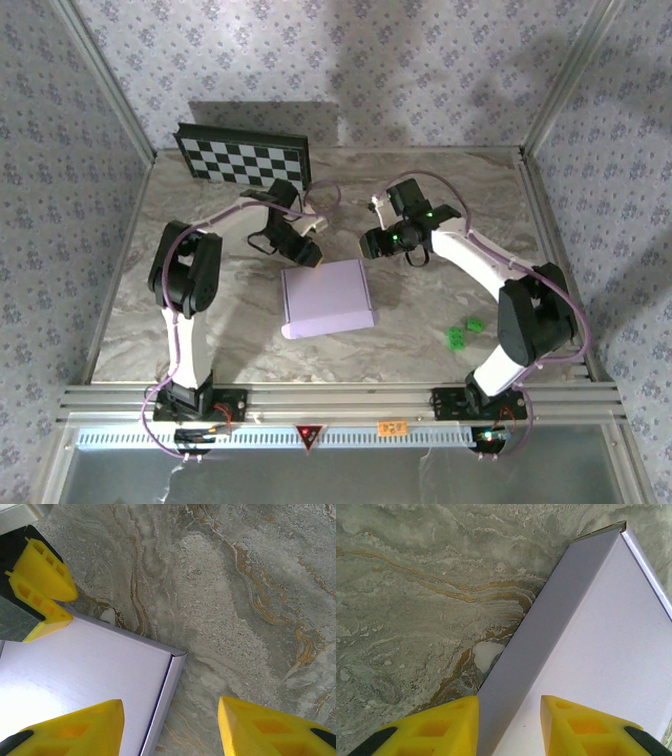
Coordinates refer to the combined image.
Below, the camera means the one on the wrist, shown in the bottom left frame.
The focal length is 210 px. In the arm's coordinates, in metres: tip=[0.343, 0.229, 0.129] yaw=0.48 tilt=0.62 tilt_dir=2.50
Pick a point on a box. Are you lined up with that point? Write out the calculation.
Box: at (79, 667)
Going straight down, the gripper lands at: (204, 678)
Gap right in the image ≈ -0.110 m
Gap up in the image ≈ 0.013 m
Image right, in the arm's axes = (cos(yaw), sin(yaw)) = (cos(0.48), sin(0.48)) = (0.887, 0.462)
Image up, in the arm's axes = (-sin(yaw), cos(yaw)) = (-0.462, 0.887)
Move = gap right × image right + gap up × image up = -0.110 × (0.887, 0.462) + 0.013 × (-0.462, 0.887) = (-0.104, -0.039) m
Goal = tip + move = (0.343, 0.229) + (-0.104, -0.039) = (0.239, 0.190) m
Length of the move = √((-0.104)² + (-0.039)²) = 0.111 m
Lined up (within 0.02 m)? 0.111 ≥ 0.02, so no
